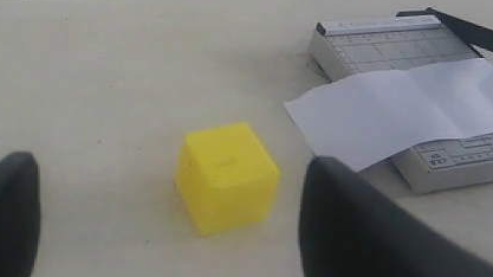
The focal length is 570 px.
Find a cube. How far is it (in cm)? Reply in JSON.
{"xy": [227, 174], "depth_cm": 44.6}
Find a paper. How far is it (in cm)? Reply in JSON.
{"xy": [362, 118], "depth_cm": 56.5}
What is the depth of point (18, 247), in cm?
10.4
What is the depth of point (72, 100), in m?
0.581
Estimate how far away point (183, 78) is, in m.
0.630
